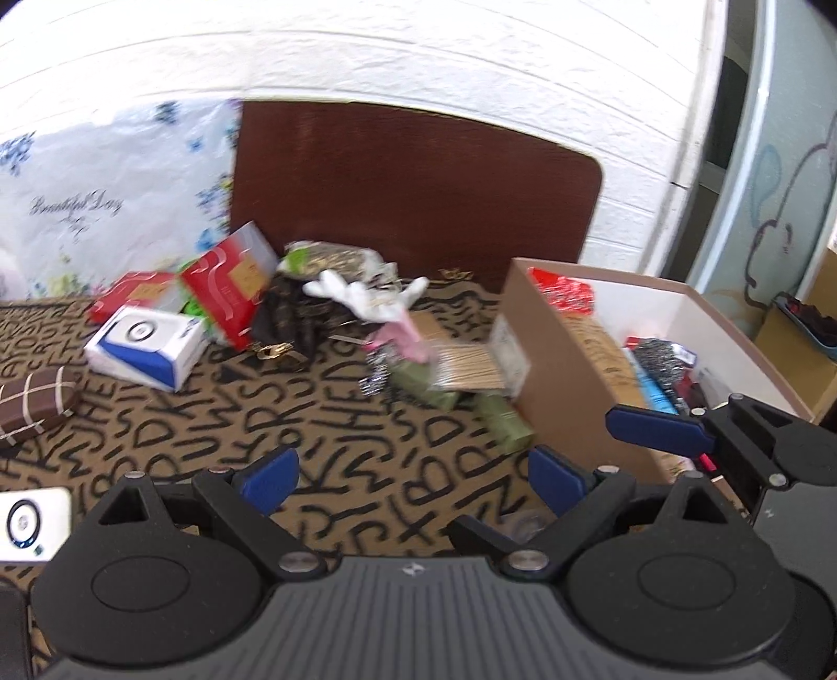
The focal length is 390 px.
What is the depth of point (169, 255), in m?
0.42
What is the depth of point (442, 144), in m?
0.42
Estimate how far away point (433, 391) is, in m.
0.34
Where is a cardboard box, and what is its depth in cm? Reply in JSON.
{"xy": [565, 397], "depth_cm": 27.7}
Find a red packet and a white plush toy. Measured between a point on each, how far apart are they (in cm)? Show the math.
Red packet: at (137, 289), depth ≈ 38.7 cm
White plush toy: at (376, 305), depth ≈ 38.9 cm
Difference across the image ≈ 30.3 cm
Depth difference = 38.9 − 38.7 = 0.2 cm
Distance = √(difference across the image² + depth difference²) = √(30.3² + 0.2²) = 30.3 cm
